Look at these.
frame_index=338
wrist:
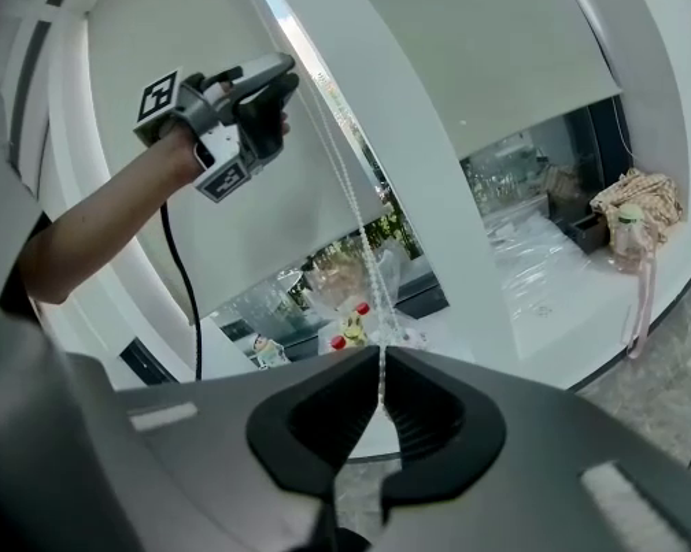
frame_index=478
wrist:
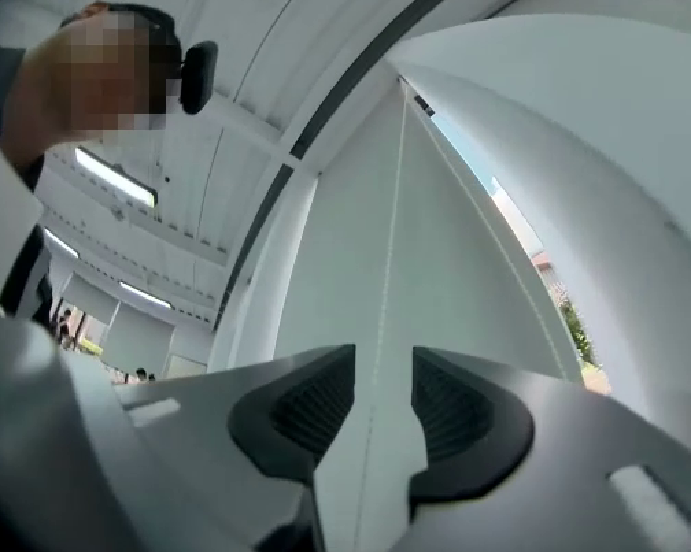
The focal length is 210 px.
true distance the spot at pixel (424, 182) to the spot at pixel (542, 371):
33.4 cm
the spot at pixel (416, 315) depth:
25.8 cm
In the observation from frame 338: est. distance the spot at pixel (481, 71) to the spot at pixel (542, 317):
60.9 cm
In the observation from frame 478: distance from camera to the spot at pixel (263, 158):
153.2 cm
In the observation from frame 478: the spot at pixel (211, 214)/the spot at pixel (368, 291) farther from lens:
The spot at pixel (211, 214)
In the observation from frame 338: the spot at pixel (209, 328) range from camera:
78.2 cm
